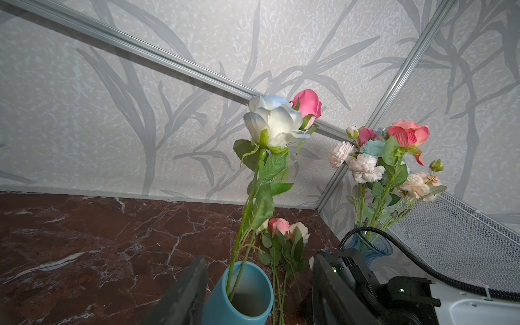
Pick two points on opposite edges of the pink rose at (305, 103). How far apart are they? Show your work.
True size ~ 4.7 cm
Opposite edges: (300, 91), (314, 120)
Size in the image = sqrt((314 - 300)**2 + (120 - 91)**2) = 32 px
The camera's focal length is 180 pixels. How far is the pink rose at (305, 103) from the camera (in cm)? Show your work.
Depth = focal length * true size / size in the image = 180 * 4.7 / 32 = 26.4 cm
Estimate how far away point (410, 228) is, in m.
0.657
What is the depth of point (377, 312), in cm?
29.8
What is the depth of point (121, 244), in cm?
42.3
